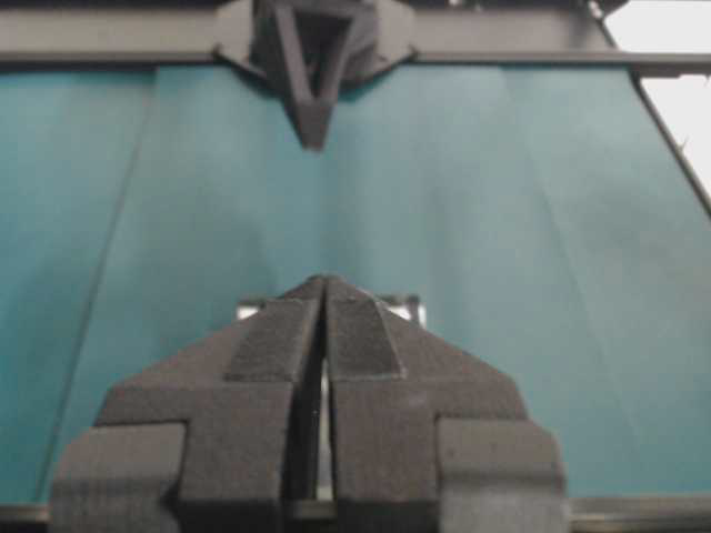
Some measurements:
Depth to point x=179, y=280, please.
~47.0 centimetres
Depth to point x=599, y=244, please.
~53.5 centimetres
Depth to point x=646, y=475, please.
~39.6 centimetres
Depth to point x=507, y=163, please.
~59.2 centimetres
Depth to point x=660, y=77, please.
~75.7 centimetres
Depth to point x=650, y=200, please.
~57.7 centimetres
